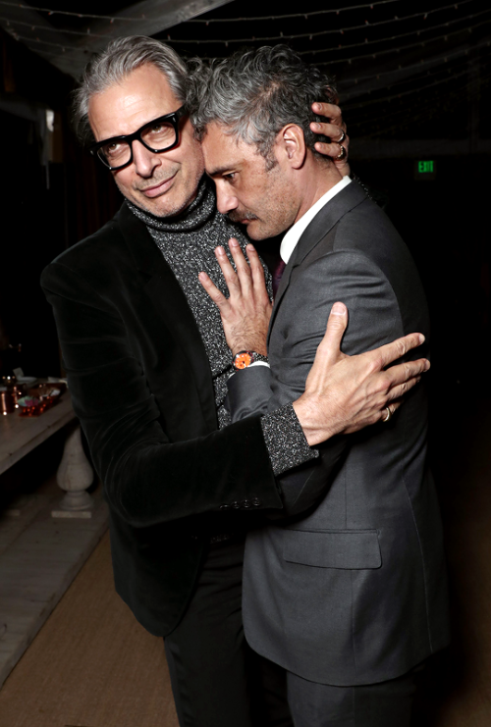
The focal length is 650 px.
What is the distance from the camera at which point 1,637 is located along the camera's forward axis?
2.79m

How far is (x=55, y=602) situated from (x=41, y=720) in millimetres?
797

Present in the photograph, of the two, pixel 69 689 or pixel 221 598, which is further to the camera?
pixel 69 689

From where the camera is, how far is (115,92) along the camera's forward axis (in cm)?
144

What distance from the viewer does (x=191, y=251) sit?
164cm

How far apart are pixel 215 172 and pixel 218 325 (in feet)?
1.23

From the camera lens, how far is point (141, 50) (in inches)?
57.2

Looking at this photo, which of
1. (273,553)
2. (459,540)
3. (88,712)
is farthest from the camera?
(459,540)

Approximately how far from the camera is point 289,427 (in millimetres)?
1164

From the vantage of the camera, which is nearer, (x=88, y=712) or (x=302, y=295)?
(x=302, y=295)

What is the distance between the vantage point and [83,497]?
4047mm

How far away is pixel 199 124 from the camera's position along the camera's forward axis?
1.39 m

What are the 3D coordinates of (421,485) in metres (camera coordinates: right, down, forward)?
(0.37, 0.26, 1.37)

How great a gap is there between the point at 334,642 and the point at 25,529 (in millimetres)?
3000

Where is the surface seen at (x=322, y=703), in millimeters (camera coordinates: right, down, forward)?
(159, 703, 1348)

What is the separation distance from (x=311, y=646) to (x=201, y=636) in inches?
15.8

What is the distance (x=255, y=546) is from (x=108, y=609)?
1.92 metres

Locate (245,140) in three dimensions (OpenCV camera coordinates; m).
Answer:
(0.00, -0.46, 1.34)

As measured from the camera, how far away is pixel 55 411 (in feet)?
11.4

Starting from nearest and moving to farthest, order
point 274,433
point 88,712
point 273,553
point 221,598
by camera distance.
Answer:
point 274,433 < point 273,553 < point 221,598 < point 88,712

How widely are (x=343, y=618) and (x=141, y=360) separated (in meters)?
0.68

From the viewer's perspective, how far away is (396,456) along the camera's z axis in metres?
1.30

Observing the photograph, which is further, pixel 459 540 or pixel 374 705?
pixel 459 540
